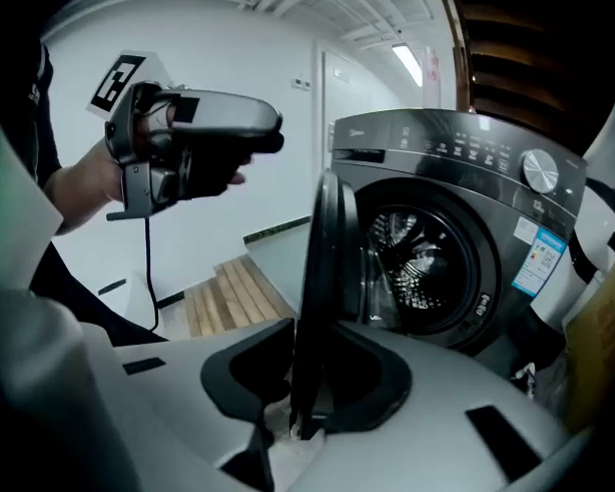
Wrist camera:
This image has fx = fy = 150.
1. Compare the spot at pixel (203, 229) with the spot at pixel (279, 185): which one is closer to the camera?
the spot at pixel (203, 229)
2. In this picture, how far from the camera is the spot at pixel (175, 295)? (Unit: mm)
about 1043 mm
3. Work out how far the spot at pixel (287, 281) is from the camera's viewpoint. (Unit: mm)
about 1102 mm
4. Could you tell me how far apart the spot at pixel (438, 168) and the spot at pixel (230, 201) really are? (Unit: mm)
about 1321 mm
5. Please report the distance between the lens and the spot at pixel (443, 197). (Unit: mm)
about 215 mm
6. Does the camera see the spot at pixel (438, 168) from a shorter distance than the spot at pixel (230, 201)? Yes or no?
yes
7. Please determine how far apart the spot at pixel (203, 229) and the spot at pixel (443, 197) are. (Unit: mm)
about 1403 mm
